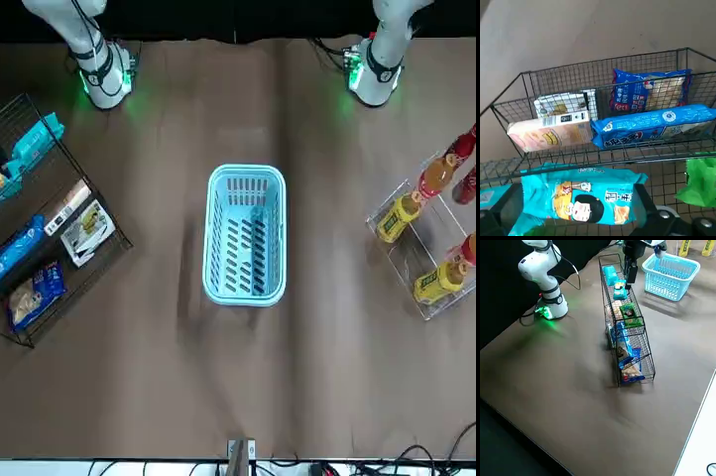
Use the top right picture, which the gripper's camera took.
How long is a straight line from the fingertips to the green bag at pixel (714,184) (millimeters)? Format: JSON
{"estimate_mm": 113}
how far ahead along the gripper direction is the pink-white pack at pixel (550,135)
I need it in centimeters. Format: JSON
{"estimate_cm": 21}
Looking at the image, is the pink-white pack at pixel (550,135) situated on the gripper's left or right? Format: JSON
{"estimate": "left"}
